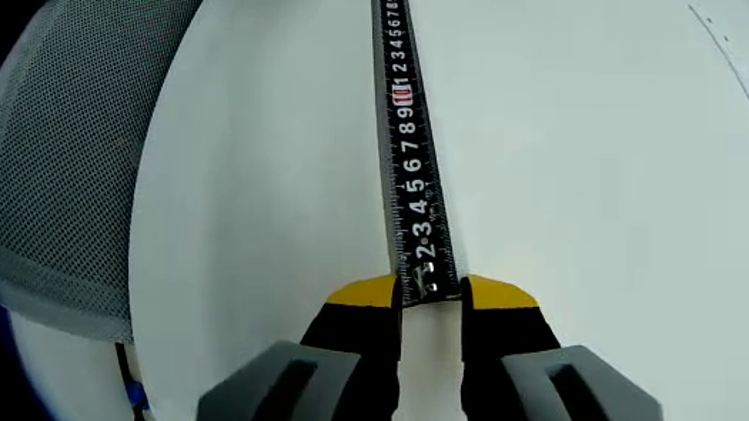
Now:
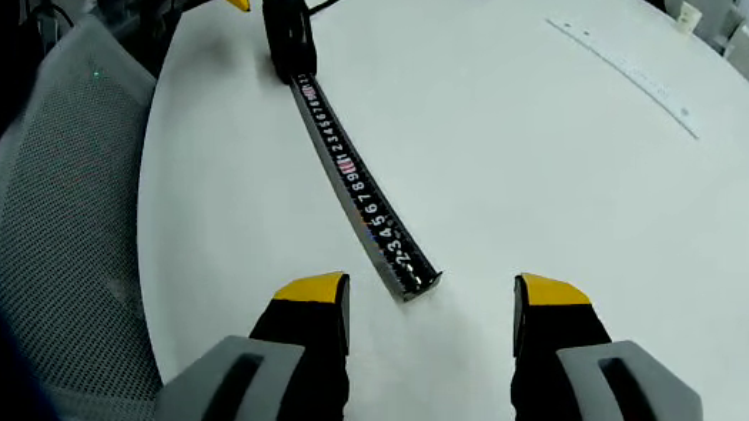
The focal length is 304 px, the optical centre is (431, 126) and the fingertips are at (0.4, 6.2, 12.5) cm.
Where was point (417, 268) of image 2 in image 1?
[439, 272]
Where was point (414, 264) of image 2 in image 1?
[437, 265]
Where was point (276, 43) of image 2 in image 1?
out of view
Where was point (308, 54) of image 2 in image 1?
out of view
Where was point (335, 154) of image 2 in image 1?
[394, 76]
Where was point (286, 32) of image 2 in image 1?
out of view
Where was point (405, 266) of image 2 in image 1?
[425, 263]
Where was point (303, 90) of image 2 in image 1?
out of view
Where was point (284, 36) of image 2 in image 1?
out of view
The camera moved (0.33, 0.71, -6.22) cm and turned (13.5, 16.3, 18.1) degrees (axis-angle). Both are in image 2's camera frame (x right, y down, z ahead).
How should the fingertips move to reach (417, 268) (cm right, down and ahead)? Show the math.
In image 1: (439, 272)
Lens distortion: small
Without the rotation = (439, 272) rotated by (-13.5, -16.3, -18.1) degrees = (413, 378)
Parallax in y = 378 − 268 = 110 px
Pixels from centre = 378 − 126 = 252 px
Depth = (focal length × move down − pixels from centre × move ahead) ÷ parallax = (304 × 0.71 − 252 × (-6.22)) ÷ 110 = (215.84 − (-1567.44)) ÷ 110 = 1783.28 ÷ 110 = 16.2 cm
Right of the camera ≈ -0.8 cm
Down from the camera ≈ 8.2 cm
Offset = (right, down, depth) − fingertips = (-0.8, 8.2, 16.2) − (0.4, 6.2, 12.5) = (-1.2, 2.0, 3.7) cm
Between the fingers? no
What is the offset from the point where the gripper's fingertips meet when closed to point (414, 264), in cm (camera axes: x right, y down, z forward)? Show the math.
In image 1: (437, 265)
Lens distortion: small
Without the rotation = (437, 265) rotated by (-13.5, -16.3, -18.1) degrees = (408, 370)
Parallax in y = 370 − 264 = 106 px
Pixels from centre = 370 − 126 = 244 px
Depth = (focal length × move down − pixels from centre × move ahead) ÷ parallax = (304 × 0.71 − 244 × (-6.22)) ÷ 106 = (215.84 − (-1517.68)) ÷ 106 = 1733.52 ÷ 106 = 16.4 cm
Right of the camera ≈ -1.0 cm
Down from the camera ≈ 8.1 cm
Offset = (right, down, depth) − fingertips = (-1.0, 8.1, 16.4) − (0.4, 6.2, 12.5) = (-1.4, 1.9, 3.9) cm
Between the fingers? no
